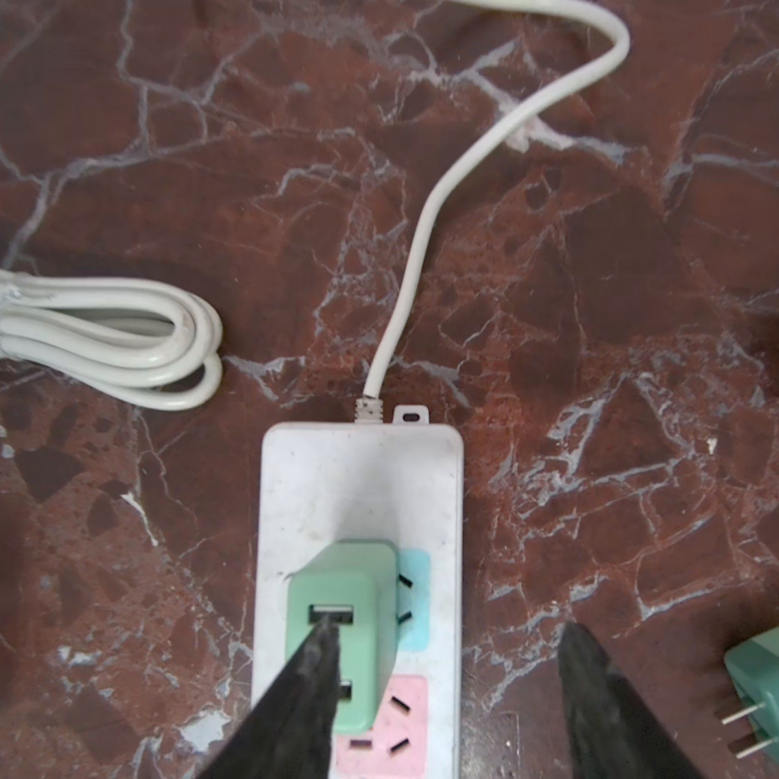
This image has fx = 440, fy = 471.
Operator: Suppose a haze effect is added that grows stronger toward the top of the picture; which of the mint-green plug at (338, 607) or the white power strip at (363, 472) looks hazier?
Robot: the white power strip
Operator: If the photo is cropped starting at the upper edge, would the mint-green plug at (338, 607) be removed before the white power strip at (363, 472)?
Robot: no
